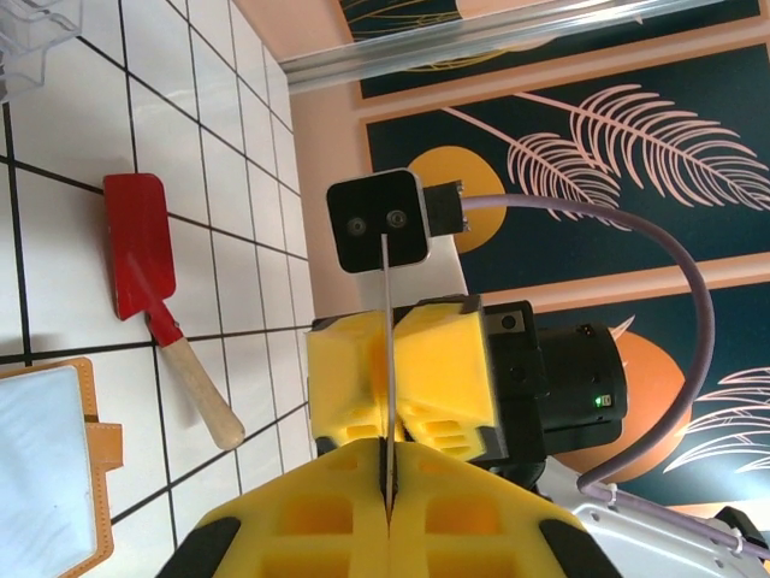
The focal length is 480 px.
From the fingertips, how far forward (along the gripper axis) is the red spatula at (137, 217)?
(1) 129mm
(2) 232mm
2
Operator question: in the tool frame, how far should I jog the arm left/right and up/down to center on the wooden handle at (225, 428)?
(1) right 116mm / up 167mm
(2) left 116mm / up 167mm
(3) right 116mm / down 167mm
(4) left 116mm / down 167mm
4
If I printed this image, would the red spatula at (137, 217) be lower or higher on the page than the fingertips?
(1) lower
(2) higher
2
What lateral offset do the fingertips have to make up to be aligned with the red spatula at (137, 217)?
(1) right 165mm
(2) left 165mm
2
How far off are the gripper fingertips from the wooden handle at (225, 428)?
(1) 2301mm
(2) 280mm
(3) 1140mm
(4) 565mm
2
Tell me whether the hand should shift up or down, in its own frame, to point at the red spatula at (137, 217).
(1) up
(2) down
2
